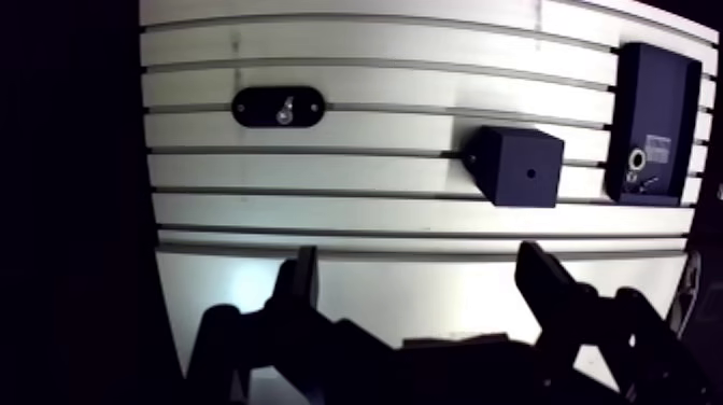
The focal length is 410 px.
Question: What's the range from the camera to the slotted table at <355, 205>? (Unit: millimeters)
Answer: The depth is 487 mm.

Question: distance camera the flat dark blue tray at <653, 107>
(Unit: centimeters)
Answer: 42.6 cm or so.

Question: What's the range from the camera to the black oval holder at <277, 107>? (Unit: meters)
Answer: I'd say 0.436 m.

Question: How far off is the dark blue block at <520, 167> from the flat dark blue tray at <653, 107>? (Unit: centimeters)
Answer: Best guess: 25.1 cm.

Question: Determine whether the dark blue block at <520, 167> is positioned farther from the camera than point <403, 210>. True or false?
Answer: False.

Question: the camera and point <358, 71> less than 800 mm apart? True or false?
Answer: True.

